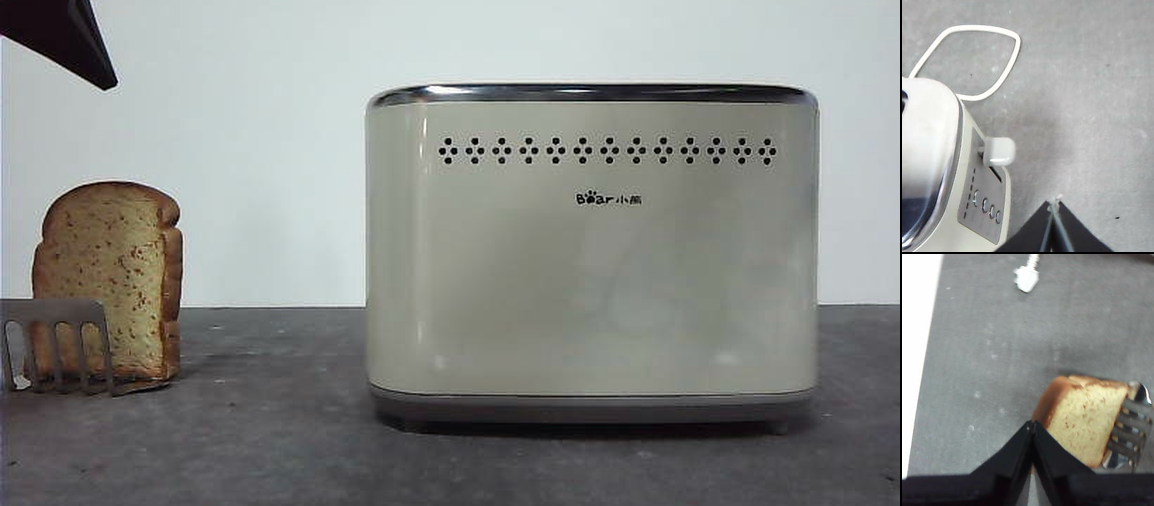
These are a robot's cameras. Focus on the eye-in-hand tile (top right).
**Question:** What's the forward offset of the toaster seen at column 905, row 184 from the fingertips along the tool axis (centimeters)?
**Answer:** I'd say 7 centimeters.

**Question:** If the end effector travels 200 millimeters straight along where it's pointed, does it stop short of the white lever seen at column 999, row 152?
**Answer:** no

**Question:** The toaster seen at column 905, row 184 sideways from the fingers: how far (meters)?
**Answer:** Estimate: 0.11 meters to the left.

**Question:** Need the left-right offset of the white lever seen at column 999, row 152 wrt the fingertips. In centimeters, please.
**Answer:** 5 centimeters to the left.

